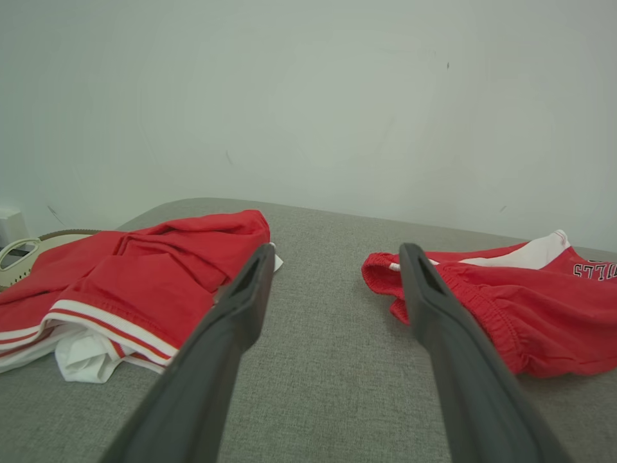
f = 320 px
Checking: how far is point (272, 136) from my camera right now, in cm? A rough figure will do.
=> About 60 cm.
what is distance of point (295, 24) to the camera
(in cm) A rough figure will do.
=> About 52 cm.
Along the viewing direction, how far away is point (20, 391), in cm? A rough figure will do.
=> About 21 cm.
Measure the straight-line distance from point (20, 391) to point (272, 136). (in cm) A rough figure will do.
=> About 50 cm.
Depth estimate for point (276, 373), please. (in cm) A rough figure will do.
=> About 22 cm.
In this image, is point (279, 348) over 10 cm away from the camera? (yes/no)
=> Yes.
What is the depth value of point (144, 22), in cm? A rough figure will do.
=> About 56 cm.
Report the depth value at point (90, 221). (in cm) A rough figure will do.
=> About 74 cm.
